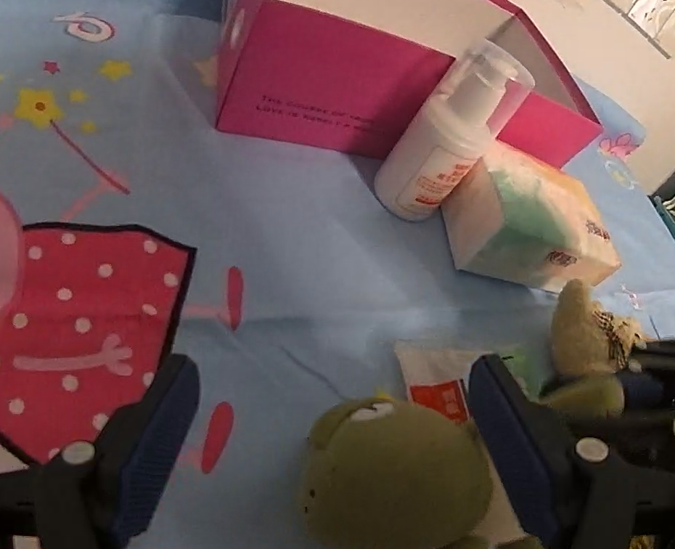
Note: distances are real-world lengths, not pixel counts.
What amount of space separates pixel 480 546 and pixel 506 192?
0.186 m

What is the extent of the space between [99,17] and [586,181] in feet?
1.697

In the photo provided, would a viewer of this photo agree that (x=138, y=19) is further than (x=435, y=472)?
Yes

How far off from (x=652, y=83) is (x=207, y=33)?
67.6 cm

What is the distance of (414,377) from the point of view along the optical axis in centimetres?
21.1

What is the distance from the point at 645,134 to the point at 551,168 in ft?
1.931

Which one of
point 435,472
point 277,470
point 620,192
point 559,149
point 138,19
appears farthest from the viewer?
point 620,192

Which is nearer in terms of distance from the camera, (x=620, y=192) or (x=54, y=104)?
(x=54, y=104)

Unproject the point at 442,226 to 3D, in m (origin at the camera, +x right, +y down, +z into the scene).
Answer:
(0.069, -0.031, 0.289)

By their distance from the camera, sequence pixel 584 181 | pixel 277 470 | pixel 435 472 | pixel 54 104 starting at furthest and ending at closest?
pixel 584 181 > pixel 54 104 > pixel 277 470 > pixel 435 472

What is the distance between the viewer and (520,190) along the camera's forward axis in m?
0.246

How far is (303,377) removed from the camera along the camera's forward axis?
0.620 feet

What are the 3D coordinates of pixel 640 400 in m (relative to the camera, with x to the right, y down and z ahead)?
(0.130, 0.056, 0.155)

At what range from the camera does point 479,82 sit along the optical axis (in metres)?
0.211

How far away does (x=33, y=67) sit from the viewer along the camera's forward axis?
208 mm

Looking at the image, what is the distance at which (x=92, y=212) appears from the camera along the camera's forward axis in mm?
184

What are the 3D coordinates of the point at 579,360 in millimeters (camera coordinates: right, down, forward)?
(150, 55, 245)

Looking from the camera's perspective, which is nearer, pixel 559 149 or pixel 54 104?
pixel 54 104

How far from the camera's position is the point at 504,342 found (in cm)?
25.3

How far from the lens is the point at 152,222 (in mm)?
196

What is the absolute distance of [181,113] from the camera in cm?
24.4

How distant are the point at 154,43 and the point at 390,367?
0.269 m

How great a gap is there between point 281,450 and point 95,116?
200 millimetres
